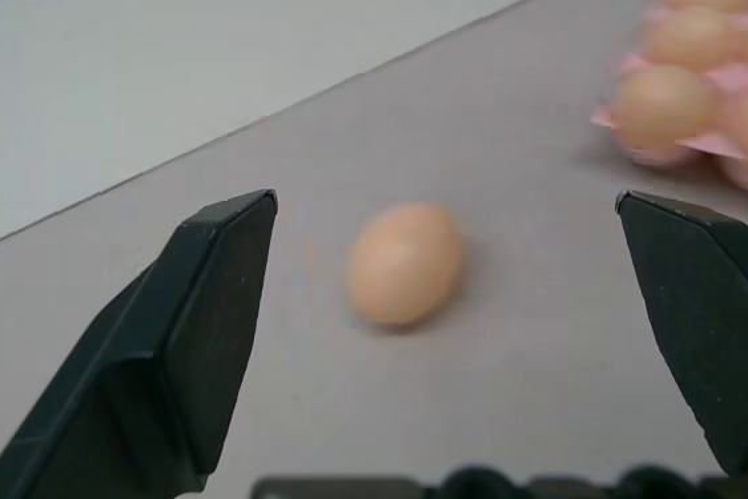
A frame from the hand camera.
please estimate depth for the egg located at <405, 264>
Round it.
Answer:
7 inches
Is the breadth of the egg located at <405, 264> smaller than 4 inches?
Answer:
yes
